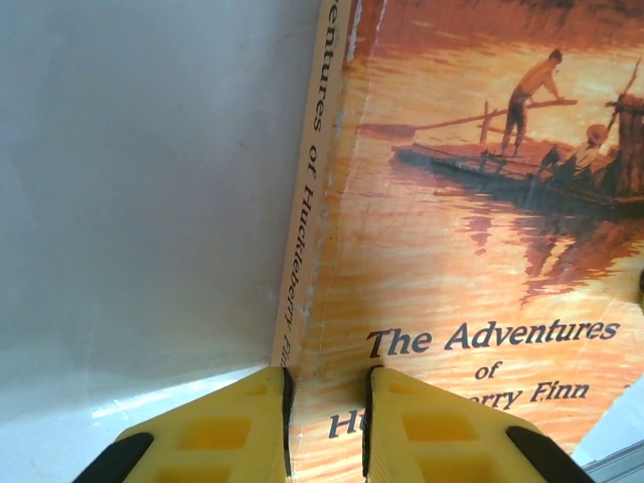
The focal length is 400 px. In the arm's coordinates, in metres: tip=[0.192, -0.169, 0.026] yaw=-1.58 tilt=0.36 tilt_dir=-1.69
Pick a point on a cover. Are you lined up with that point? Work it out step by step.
Cover: pixel (453, 253)
Where the gripper would land: (329, 388)
Error right in the image: about 0.023 m
Error up in the image: about 0.036 m
Image right, in the arm's axes = (cos(yaw), sin(yaw)) = (cos(-1.58), sin(-1.58)) = (-0.009, -1.000)
Image up, in the arm's axes = (-sin(yaw), cos(yaw)) = (1.000, -0.009)
Move = error right * image right + error up * image up = 0.023 * (-0.009, -1.000) + 0.036 * (1.000, -0.009) = (0.036, -0.023) m
Goal = tip + move = (0.192, -0.169) + (0.036, -0.023) = (0.228, -0.192) m
Length of the move = sqrt(0.036^2 + (-0.023)^2) = 0.043 m
Lined up (within 0.02 m)? 0.043 >= 0.02, so no
